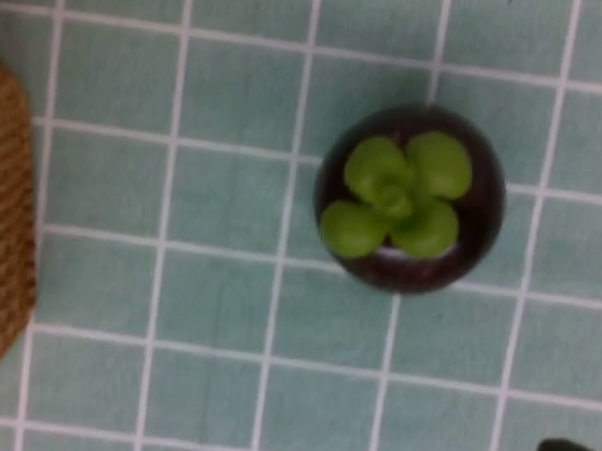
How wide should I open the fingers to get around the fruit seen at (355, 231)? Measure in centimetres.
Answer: 2.0
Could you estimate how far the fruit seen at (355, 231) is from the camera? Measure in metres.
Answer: 0.244
